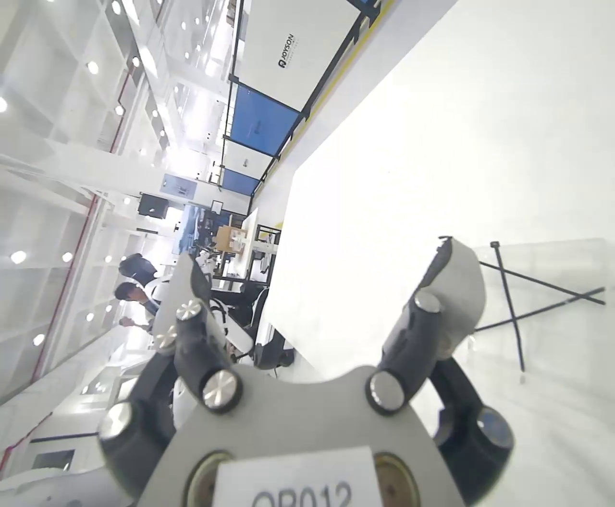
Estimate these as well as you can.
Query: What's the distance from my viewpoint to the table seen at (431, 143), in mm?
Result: 293 mm.
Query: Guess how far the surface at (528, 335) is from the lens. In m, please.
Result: 0.16 m.
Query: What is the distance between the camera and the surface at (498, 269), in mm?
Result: 183 mm.
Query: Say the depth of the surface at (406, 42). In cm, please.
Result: 152 cm.
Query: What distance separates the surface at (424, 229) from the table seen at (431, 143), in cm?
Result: 12 cm.
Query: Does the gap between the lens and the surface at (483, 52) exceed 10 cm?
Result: Yes.
